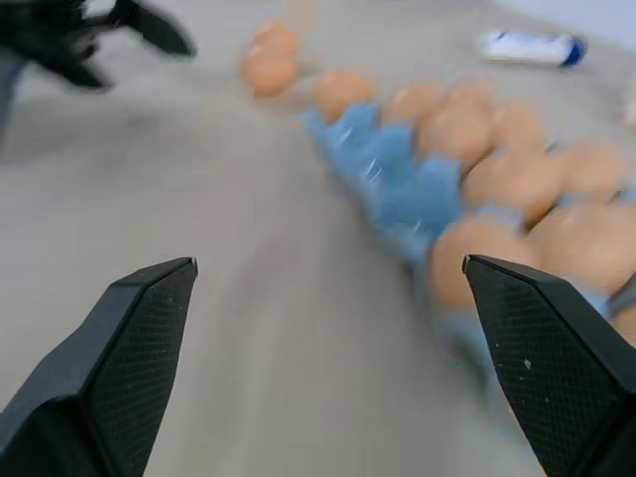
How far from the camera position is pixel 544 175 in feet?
0.63

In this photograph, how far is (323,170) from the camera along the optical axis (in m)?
0.27

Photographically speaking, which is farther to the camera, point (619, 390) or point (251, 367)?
point (251, 367)

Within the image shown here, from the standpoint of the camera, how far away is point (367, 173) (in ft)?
0.78

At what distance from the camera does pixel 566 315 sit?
2.62 inches

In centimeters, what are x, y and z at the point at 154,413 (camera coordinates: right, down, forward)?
(-3.0, 3.4, 7.4)

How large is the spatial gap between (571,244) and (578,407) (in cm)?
13.2

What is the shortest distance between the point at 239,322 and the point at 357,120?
0.558 feet

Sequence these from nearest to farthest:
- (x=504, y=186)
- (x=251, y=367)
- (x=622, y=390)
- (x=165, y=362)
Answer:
(x=622, y=390)
(x=165, y=362)
(x=251, y=367)
(x=504, y=186)

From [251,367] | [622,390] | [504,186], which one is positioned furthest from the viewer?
[504,186]

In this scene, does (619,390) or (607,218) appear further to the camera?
(607,218)

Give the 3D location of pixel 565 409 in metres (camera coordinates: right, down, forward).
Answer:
(0.043, 0.029, 0.064)

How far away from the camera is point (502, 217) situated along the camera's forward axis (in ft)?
0.57

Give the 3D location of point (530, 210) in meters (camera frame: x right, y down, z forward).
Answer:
(0.109, -0.012, 0.192)

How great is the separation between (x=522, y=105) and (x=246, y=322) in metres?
0.23

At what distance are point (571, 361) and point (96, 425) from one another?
0.07 m

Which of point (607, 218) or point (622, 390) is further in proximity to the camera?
point (607, 218)

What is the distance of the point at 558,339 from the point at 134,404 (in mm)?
74

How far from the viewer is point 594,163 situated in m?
0.22

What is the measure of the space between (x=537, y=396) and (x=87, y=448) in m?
0.08

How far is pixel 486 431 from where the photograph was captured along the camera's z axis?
5.61 inches

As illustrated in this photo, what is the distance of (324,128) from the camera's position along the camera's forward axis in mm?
271

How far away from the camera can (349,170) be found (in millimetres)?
247
